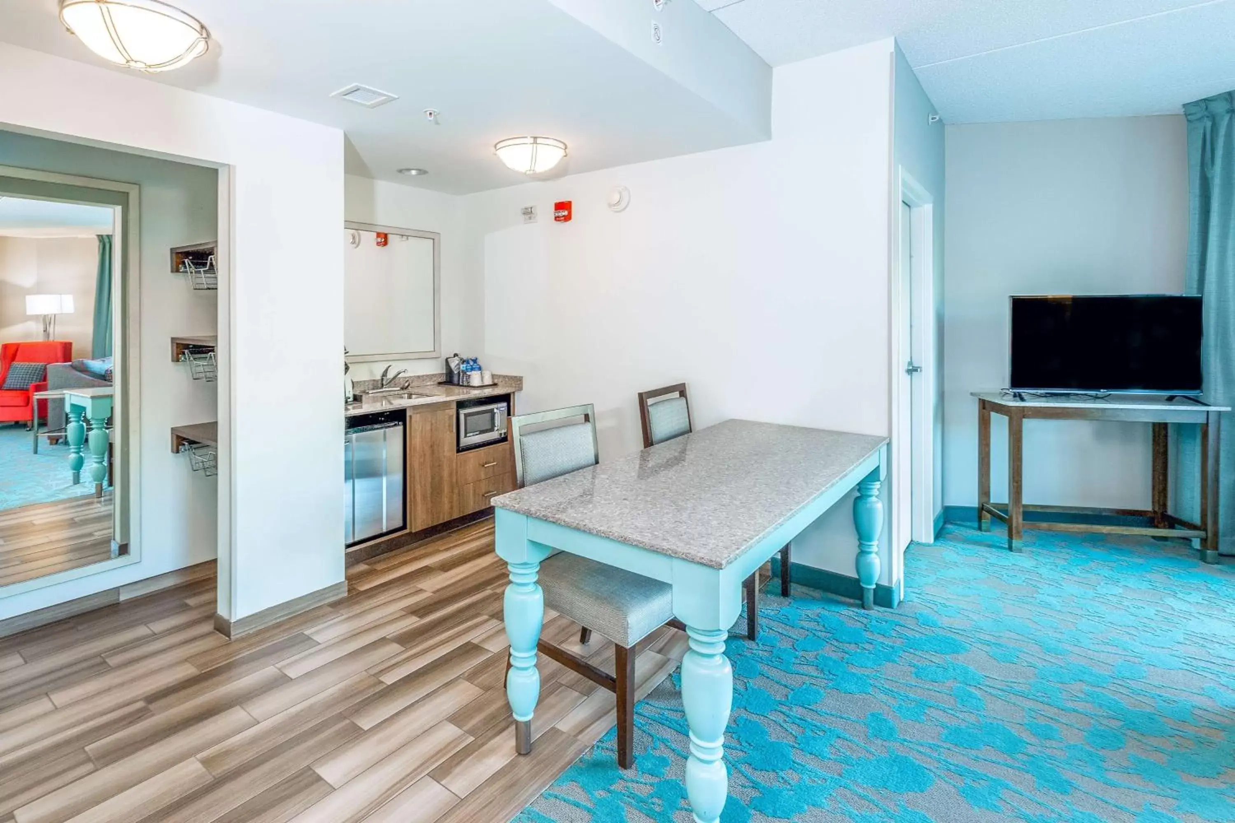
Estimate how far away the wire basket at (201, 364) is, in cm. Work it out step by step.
Endpoints: (180, 361), (217, 361)
Real size ≈ 17.9 cm
Size in the image = 217 - 180 = 37 px
Focal length ≈ 640 px
Distance from the camera = focal length × real size / size in the image = 640 × 17.9 / 37 = 309.6 cm
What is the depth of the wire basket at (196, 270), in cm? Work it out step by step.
Endpoints: (180, 271), (217, 271)
Real size ≈ 18.0 cm
Size in the image = 217 - 180 = 37 px
Distance from the camera = focal length × real size / size in the image = 640 × 18.0 / 37 = 311.4 cm
